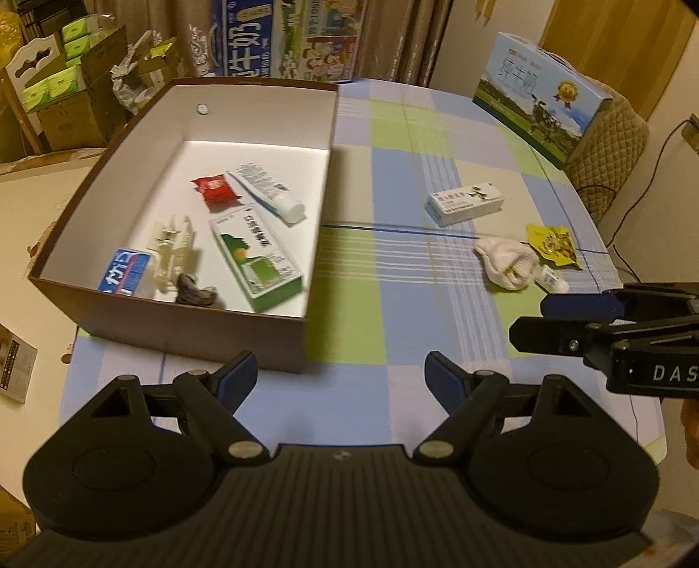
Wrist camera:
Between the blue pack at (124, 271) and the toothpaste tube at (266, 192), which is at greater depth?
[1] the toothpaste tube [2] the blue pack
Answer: [1]
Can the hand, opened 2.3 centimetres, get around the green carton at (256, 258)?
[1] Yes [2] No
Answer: [2]
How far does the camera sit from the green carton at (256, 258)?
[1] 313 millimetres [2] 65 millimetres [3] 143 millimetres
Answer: [1]
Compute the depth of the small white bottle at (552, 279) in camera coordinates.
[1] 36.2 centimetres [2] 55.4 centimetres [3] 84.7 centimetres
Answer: [1]
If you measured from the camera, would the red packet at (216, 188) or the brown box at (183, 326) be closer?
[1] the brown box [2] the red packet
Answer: [1]
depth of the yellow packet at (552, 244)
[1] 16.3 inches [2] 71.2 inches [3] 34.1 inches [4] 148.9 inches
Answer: [1]
